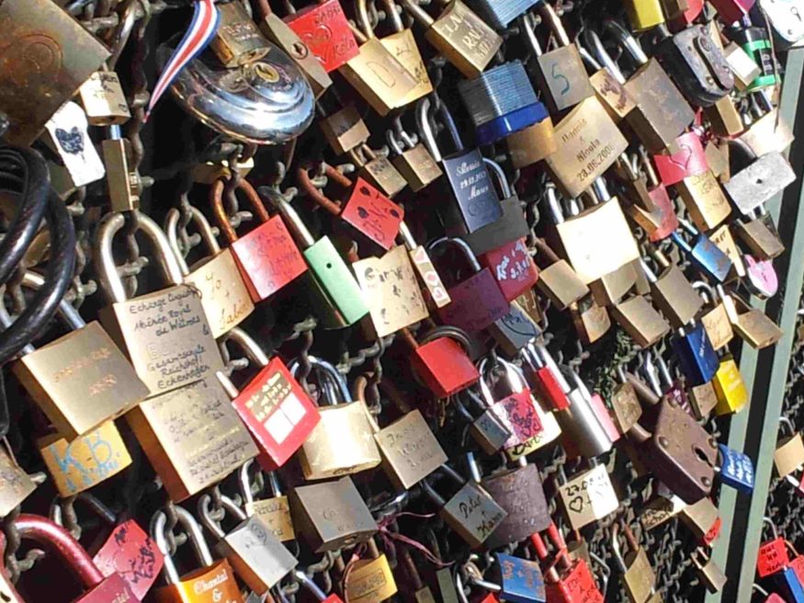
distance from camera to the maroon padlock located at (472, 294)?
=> 943 millimeters, roughly.
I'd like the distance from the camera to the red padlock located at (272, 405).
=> It's roughly 823 millimeters from the lens.
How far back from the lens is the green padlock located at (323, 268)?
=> The green padlock located at (323, 268) sits about 854 millimeters away.
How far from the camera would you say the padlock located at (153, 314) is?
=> The camera is 749 millimeters from the padlock located at (153, 314).
